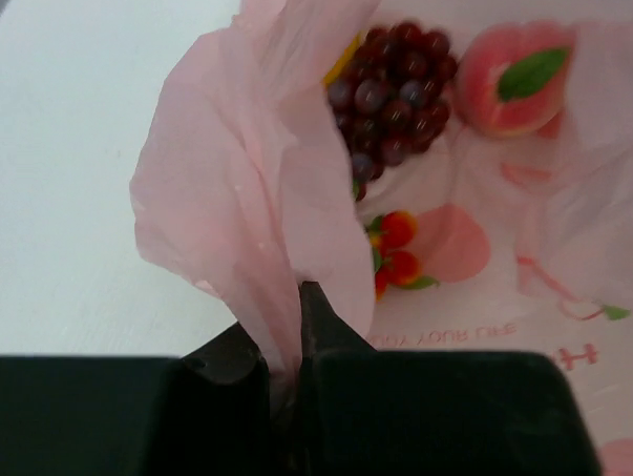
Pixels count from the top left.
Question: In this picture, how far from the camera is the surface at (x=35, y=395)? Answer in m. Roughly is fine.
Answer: about 0.03 m

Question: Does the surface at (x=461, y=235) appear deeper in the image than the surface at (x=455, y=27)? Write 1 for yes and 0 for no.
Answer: 0

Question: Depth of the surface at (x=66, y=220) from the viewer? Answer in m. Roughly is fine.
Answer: about 0.33 m

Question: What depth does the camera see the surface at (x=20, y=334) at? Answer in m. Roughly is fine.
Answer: about 0.31 m

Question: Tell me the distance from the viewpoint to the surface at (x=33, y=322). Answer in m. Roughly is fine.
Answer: about 0.31 m

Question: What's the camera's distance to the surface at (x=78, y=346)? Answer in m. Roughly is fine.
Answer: about 0.30 m

